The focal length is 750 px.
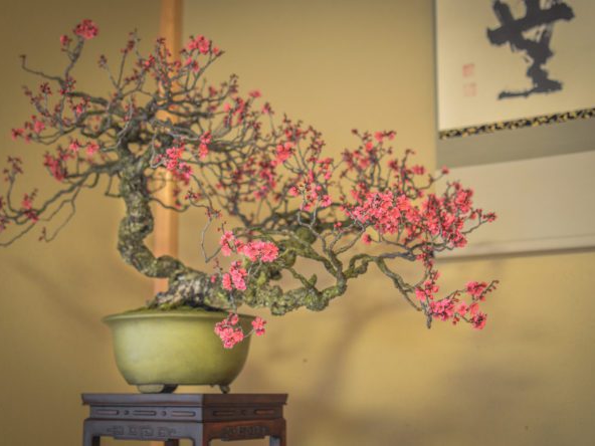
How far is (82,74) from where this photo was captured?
9.14 ft

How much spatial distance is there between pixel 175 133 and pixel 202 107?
78 cm

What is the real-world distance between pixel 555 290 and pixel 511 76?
711 mm

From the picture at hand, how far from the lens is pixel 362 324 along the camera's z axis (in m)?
2.62

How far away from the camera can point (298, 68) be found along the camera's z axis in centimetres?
287

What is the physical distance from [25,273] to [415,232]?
1.26 m

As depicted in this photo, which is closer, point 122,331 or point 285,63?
point 122,331

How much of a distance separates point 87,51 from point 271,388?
1.43 meters

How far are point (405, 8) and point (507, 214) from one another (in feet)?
2.81

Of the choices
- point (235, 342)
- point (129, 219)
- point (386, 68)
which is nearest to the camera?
point (235, 342)

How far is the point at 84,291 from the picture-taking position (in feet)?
8.67

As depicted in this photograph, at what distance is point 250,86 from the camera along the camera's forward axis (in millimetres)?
2947

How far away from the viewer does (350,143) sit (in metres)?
2.74

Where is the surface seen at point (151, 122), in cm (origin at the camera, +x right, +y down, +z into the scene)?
(-41, -28, 209)

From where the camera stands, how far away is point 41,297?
2.46 meters

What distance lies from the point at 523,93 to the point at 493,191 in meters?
0.33

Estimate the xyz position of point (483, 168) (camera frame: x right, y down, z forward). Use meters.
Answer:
(0.61, -0.18, 2.46)

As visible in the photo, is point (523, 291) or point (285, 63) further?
point (285, 63)

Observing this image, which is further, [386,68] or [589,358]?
[386,68]

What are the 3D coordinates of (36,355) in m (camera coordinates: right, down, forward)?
(-0.84, 0.43, 2.42)

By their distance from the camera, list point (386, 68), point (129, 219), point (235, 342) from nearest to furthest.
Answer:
point (235, 342) → point (129, 219) → point (386, 68)

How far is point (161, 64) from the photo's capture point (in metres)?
2.10

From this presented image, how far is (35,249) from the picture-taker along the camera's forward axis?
246 centimetres
